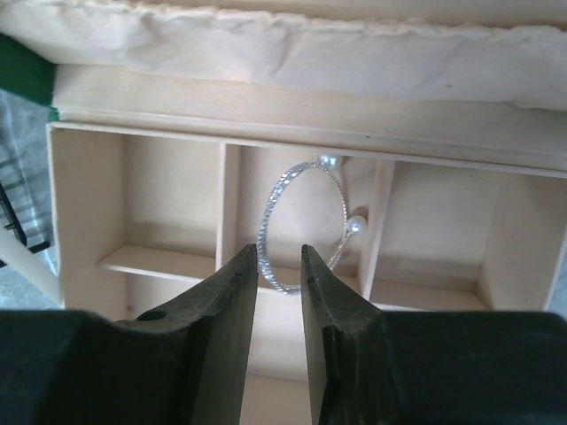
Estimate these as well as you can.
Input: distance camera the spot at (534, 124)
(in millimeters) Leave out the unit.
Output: 135
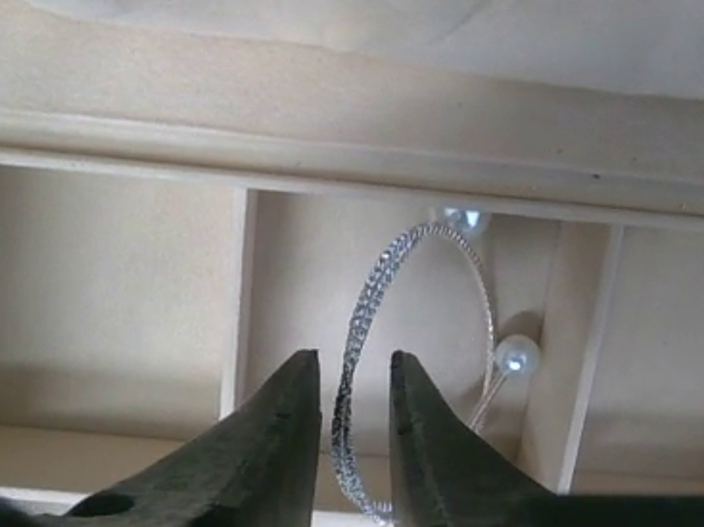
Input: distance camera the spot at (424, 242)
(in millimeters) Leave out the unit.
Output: 195
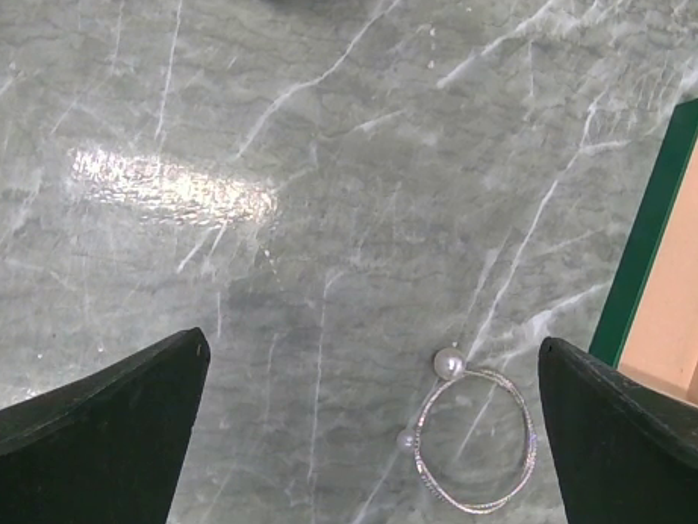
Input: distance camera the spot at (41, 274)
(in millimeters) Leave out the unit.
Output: 258
